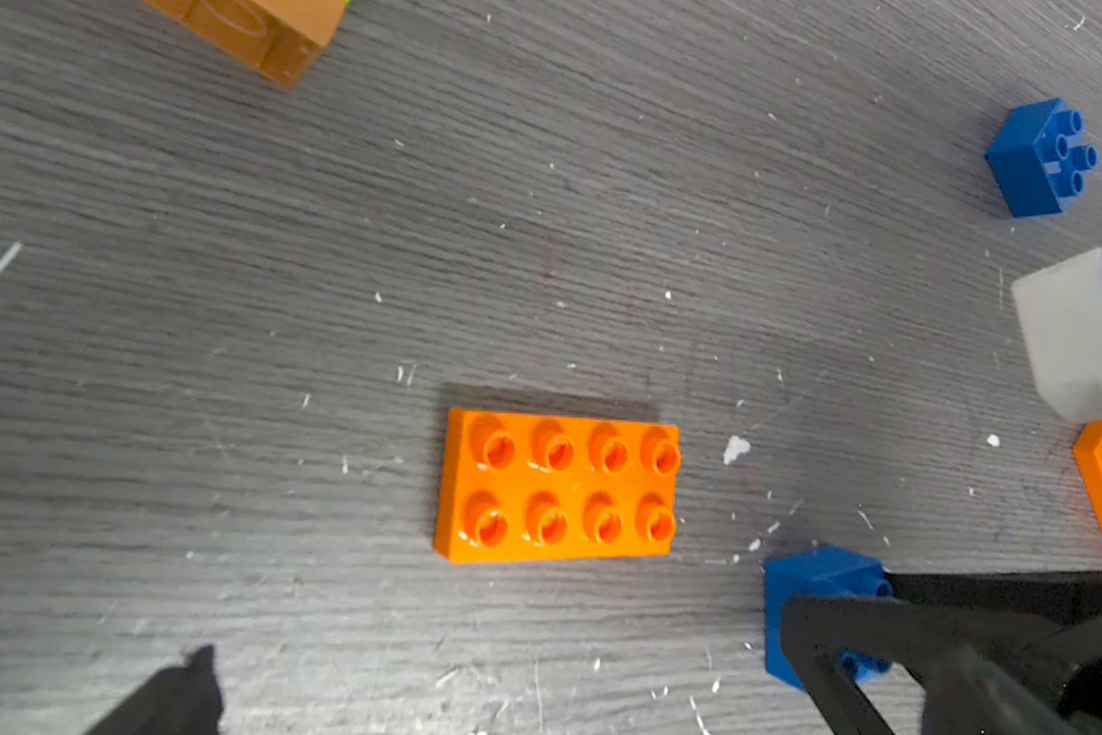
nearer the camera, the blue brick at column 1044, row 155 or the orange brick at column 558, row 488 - the orange brick
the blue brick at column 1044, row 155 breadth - 38 millimetres
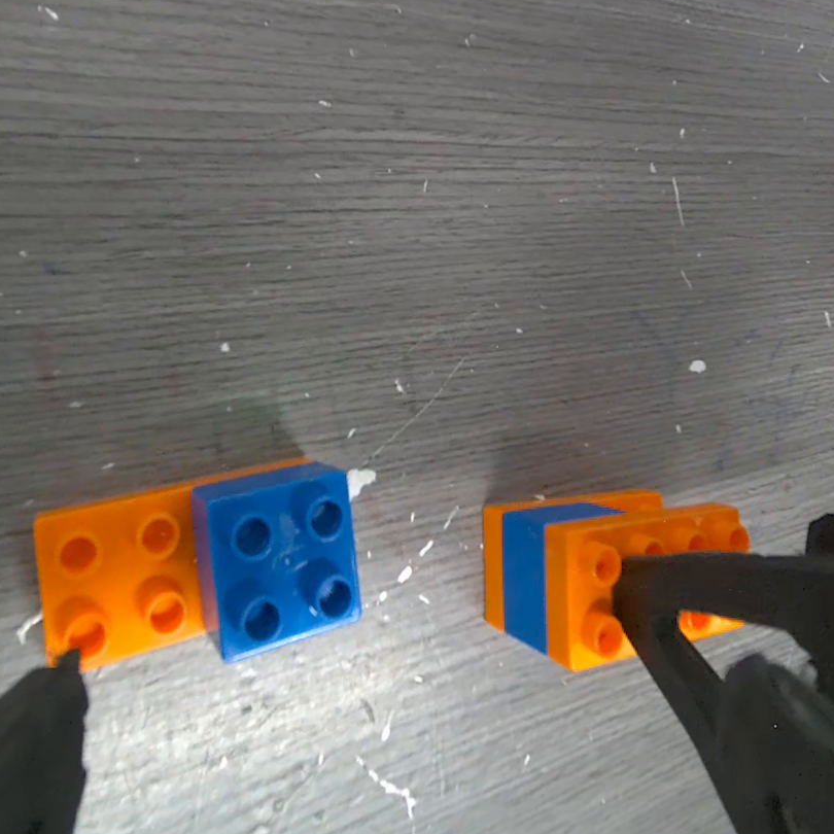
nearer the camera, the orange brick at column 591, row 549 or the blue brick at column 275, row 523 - the blue brick
